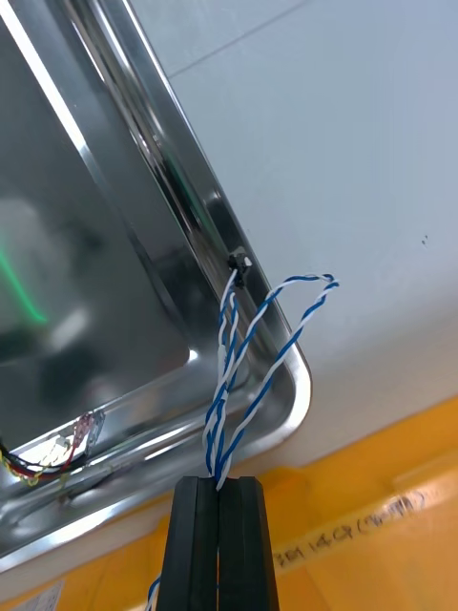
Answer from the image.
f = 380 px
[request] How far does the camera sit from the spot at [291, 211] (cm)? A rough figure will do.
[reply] Around 21 cm.
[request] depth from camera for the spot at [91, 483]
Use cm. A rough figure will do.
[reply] Around 23 cm.
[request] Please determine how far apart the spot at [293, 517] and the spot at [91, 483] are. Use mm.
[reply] Around 125 mm.
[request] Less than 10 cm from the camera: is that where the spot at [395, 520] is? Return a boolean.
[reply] False
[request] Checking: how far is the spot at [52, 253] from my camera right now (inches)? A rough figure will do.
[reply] Around 8 in.
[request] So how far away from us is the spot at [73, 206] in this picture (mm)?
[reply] Around 206 mm.
